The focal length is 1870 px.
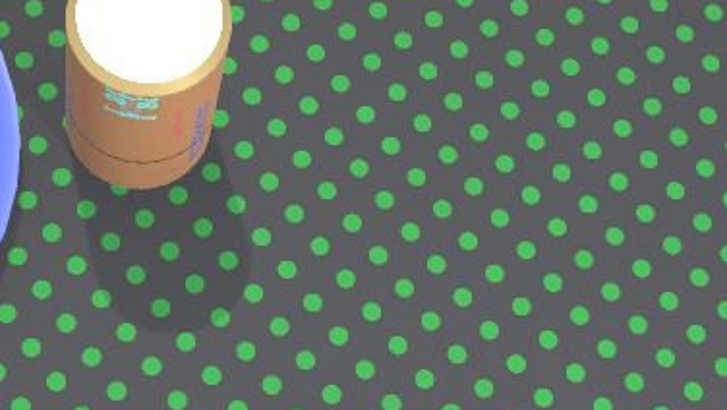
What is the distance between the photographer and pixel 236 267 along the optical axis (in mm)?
832

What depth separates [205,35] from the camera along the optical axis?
2.402 ft

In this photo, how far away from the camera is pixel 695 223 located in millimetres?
871

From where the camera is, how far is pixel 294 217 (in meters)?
0.843

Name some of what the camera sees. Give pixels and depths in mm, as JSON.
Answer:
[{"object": "can", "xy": [144, 64], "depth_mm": 724}]

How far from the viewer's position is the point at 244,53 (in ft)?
2.836
